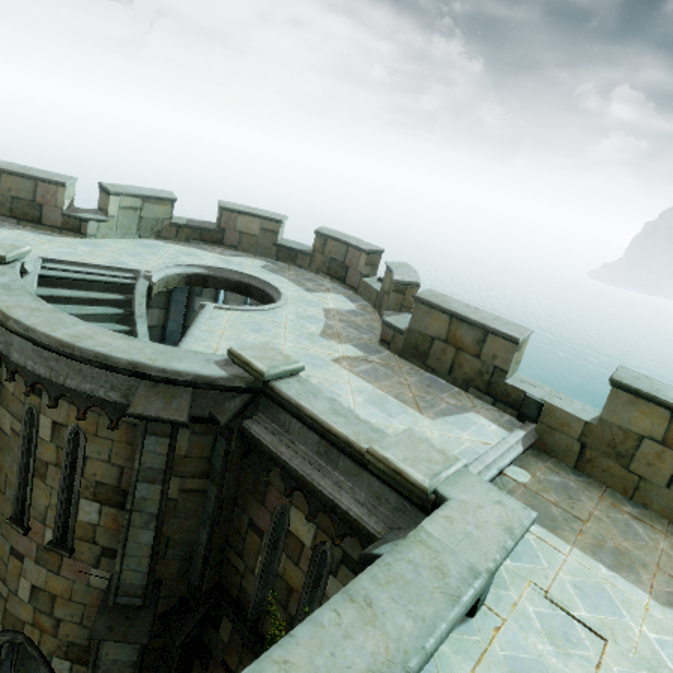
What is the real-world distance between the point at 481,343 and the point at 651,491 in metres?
3.52

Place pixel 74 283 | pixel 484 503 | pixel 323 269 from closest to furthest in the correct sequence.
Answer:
pixel 484 503
pixel 74 283
pixel 323 269

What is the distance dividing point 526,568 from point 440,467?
1.48m

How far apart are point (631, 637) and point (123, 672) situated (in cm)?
840

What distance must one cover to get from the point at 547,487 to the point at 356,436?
10.9 ft

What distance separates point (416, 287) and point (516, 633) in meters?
7.29

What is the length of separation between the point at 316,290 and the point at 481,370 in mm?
6110

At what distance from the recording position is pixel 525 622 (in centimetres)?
544

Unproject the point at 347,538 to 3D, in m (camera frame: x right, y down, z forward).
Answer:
(0.18, 2.93, 7.50)

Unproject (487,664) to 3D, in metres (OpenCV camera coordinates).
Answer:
(1.42, 3.02, 4.87)

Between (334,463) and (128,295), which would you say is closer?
(334,463)

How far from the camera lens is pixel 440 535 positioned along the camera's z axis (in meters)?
5.45

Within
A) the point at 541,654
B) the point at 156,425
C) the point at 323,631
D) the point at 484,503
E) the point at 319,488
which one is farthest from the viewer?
the point at 156,425

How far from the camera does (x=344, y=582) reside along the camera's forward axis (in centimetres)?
765

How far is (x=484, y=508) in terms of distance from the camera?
19.9ft

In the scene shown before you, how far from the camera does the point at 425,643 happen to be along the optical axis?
422 cm

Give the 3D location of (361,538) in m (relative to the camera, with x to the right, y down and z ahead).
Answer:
(0.36, 2.80, 7.17)

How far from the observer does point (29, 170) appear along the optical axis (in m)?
12.8

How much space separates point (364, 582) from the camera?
463 centimetres

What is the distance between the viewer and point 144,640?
911 centimetres

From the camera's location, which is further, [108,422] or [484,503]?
[108,422]

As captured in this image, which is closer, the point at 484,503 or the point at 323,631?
the point at 323,631

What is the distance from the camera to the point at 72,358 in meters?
7.65
